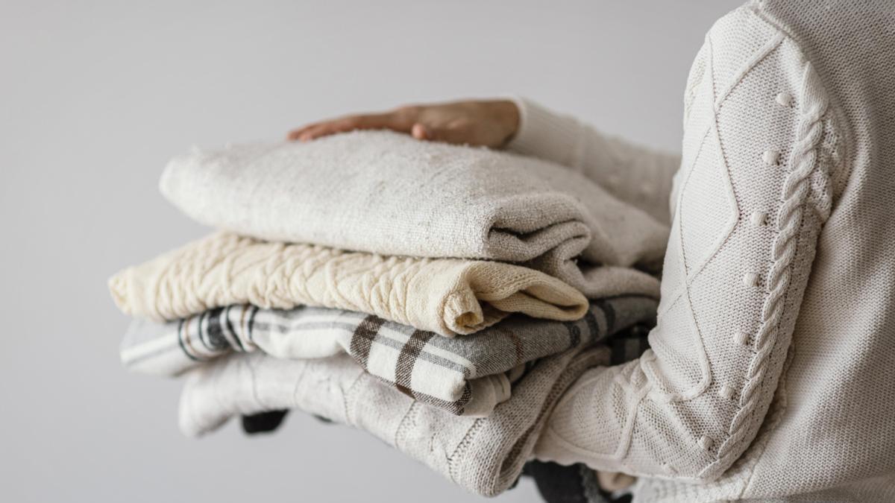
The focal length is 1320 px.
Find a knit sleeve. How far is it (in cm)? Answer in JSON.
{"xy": [717, 270], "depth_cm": 86.2}
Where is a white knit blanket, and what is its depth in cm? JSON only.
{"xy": [415, 203], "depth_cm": 93.4}
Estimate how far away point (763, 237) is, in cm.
84.0
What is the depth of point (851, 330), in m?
0.847
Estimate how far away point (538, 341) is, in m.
0.919
